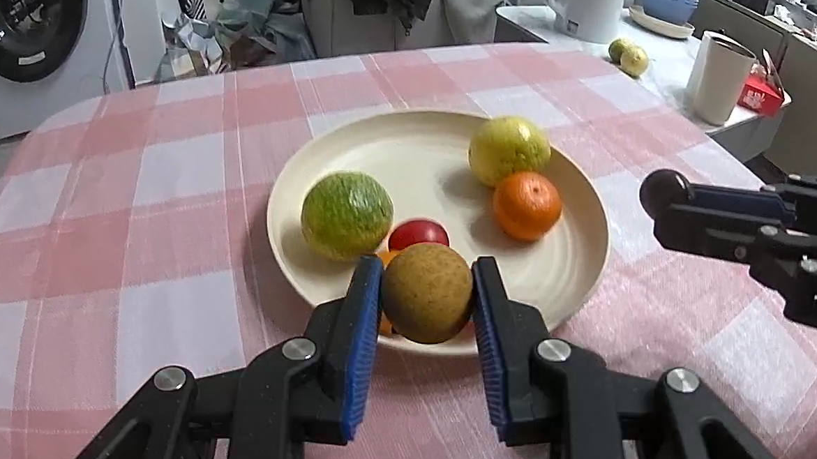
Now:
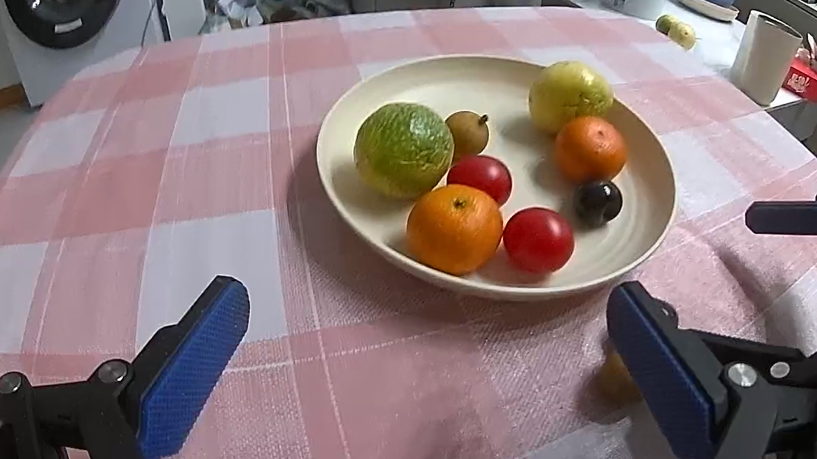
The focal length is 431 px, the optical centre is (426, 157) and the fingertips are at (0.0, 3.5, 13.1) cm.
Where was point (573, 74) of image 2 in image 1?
[510, 130]
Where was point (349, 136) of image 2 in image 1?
[297, 201]
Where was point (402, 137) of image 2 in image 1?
[342, 209]
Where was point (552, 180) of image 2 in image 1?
[490, 234]
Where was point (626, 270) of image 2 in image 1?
[562, 319]
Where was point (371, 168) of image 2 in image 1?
[314, 237]
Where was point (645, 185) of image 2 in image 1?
[581, 233]
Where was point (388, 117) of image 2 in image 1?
[329, 189]
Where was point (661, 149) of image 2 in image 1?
[596, 197]
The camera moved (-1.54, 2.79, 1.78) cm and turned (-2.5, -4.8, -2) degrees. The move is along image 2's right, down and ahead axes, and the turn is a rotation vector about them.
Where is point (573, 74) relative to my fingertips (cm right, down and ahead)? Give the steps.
In image 1: (510, 130)
Lens distortion: too large to triangulate
Depth by eye ≈ 29.1 cm
Right of the camera ≈ 10.5 cm
Down from the camera ≈ -5.9 cm
From the fingertips = (right, down, depth) − fingertips = (10.5, -5.9, 29.1) − (0.0, 3.5, 13.1) = (10.5, -9.4, 16.0) cm
Between the fingers? no
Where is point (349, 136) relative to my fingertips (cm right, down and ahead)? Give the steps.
In image 1: (297, 201)
Lens distortion: small
Corrected for the turn = (297, 201) rotated by (2.5, 4.8, 2) degrees = (335, 178)
Shift in y = 178 − 136 = 42 px
Pixels from centre = 178 − 157 = 21 px
Depth = (focal length × move down − pixels from centre × move ahead) / shift = (431 × 2.79 − 21 × 1.78) / 42 = (1202.49 − 37.38) / 42 = 1165.11 / 42 = 27.7 cm
Right of the camera = (x − centre x) × depth / focal length = (349 − 426) × 27.7 / 431 = -4.9 cm
Down from the camera = (y − centre y) × depth / focal length = (136 − 157) × 27.7 / 431 = -1.3 cm
From the fingertips = (right, down, depth) − fingertips = (-4.9, -1.3, 27.7) − (0.0, 3.5, 13.1) = (-4.9, -4.8, 14.6) cm
Between the fingers? no
